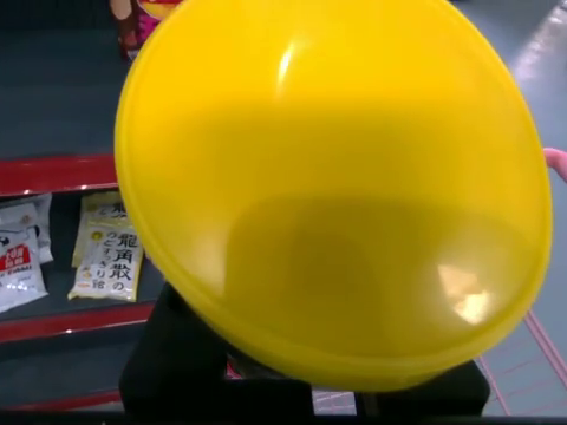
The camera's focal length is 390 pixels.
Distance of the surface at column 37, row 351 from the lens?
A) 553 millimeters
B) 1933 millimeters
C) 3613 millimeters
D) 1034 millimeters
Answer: D
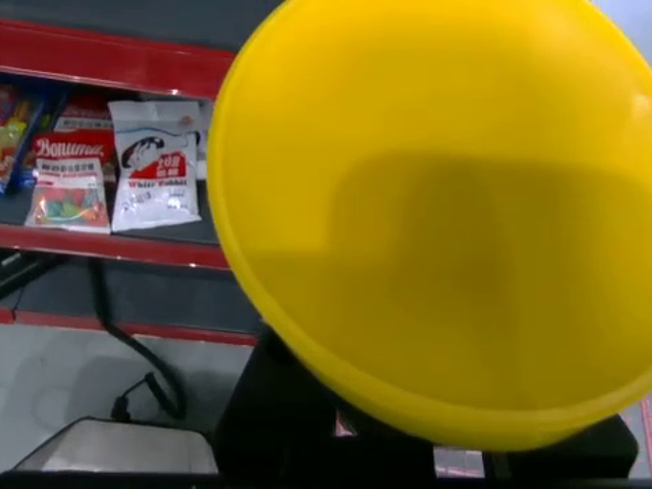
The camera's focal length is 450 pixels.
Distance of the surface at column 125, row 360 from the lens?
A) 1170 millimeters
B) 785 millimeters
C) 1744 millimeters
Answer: A
